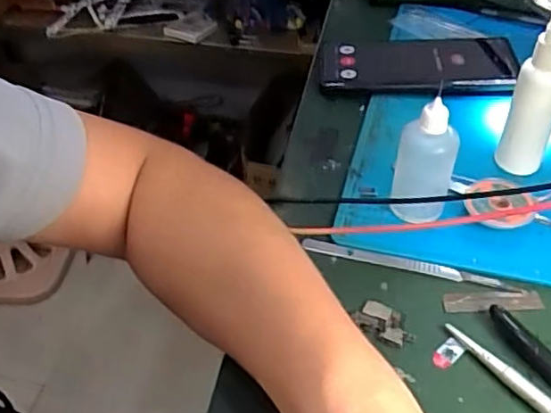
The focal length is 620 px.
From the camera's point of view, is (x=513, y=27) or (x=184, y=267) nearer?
(x=184, y=267)

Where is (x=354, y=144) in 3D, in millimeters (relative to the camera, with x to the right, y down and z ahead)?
(60, -47, 467)

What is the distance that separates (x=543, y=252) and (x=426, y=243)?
74mm

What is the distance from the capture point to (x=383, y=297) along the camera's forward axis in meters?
0.358

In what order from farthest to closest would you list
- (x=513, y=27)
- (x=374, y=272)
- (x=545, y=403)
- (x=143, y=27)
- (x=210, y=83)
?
(x=210, y=83), (x=143, y=27), (x=513, y=27), (x=374, y=272), (x=545, y=403)

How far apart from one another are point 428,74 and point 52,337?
3.494ft

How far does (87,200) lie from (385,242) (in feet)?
0.583

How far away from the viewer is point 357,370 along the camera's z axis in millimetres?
235

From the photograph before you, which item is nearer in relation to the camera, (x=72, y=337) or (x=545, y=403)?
(x=545, y=403)

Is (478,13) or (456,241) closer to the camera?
(456,241)

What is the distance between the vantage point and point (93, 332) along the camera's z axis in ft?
4.356

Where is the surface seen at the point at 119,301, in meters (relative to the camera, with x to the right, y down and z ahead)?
(-0.333, 0.202, 1.344)

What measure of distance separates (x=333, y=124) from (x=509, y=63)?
6.80 inches

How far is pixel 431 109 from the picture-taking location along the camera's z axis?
0.357 meters

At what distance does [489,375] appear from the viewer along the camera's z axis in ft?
1.046

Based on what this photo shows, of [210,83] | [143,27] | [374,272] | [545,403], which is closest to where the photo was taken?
[545,403]

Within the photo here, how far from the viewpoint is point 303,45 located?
3.489 ft

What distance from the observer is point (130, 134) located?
366 mm

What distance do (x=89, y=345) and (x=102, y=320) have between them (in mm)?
56

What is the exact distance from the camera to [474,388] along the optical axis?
31.5cm

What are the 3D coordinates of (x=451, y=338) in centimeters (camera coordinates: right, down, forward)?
(9.7, 7.2, 33.6)

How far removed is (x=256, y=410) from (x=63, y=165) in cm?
15.6

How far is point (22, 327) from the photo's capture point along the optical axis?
4.314ft
